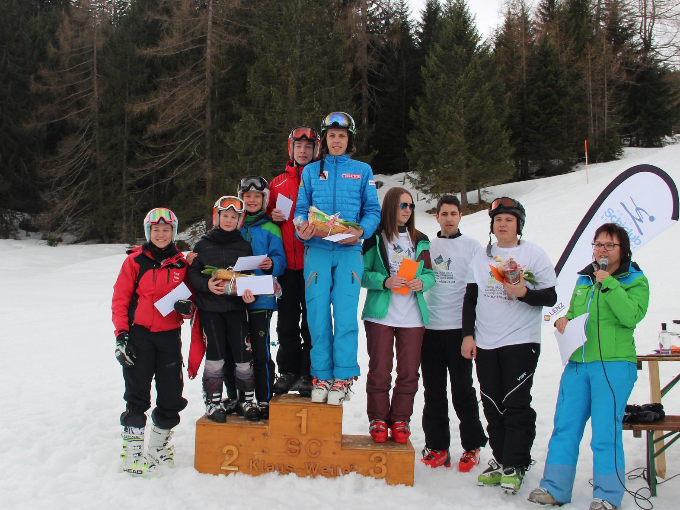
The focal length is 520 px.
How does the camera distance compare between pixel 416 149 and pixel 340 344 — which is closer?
pixel 340 344

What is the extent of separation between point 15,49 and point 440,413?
2725 centimetres

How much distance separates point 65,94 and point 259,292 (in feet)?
84.8

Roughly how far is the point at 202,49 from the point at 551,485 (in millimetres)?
22402

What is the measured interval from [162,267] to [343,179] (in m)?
1.49

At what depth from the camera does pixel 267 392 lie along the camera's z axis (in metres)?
3.98

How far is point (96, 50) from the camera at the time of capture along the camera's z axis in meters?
23.8

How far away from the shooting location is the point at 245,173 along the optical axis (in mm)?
18078

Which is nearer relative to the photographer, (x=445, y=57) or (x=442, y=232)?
(x=442, y=232)

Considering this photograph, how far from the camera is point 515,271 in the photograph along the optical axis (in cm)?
346

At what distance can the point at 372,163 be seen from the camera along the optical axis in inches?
1086

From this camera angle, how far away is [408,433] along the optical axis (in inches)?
148

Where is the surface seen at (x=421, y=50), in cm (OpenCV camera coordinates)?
(458, -1143, 2894)

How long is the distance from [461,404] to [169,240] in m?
2.56

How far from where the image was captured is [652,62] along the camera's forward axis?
29188 millimetres

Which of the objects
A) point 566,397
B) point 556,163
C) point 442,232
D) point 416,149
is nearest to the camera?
point 566,397

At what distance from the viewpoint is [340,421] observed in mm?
3633

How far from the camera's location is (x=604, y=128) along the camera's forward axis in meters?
27.2

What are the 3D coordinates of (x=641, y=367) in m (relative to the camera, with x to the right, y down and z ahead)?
(1.99, 0.74, 3.42)

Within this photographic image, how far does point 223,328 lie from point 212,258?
519mm

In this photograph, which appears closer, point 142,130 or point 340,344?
point 340,344

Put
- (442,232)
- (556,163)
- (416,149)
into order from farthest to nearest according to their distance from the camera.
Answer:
(556,163) > (416,149) > (442,232)

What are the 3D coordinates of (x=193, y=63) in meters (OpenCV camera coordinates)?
(-6.17, -8.02, 21.67)
